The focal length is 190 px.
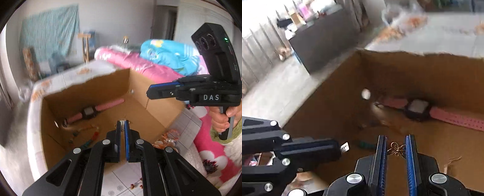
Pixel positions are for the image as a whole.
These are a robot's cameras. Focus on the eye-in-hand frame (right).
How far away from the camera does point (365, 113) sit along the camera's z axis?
0.368m

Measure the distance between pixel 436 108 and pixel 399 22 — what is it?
469 millimetres

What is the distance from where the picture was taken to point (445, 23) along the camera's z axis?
53.7cm

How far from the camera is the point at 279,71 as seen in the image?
2.086m

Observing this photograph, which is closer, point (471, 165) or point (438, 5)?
point (471, 165)

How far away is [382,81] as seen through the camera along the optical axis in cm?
34.6

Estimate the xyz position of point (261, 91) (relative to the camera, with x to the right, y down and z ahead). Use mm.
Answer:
(-1170, -64, 1956)

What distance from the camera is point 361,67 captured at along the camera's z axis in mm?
346

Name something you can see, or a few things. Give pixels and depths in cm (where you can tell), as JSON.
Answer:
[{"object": "pink-strapped watch", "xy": [438, 114], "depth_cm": 29.1}, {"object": "small gold butterfly charm", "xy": [396, 149]}]

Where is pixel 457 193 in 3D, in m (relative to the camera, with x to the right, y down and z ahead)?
(0.035, 0.038, 0.062)

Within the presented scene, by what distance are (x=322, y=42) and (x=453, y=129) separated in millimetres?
1517

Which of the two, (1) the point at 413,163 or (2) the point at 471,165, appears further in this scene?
(2) the point at 471,165

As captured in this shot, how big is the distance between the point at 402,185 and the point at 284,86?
1749mm

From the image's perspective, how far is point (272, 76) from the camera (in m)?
2.095

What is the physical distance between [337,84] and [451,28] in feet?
1.296

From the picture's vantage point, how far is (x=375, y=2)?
5.747 feet

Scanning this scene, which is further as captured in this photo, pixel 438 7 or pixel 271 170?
pixel 438 7

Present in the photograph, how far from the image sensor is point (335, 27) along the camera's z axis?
1.599 m
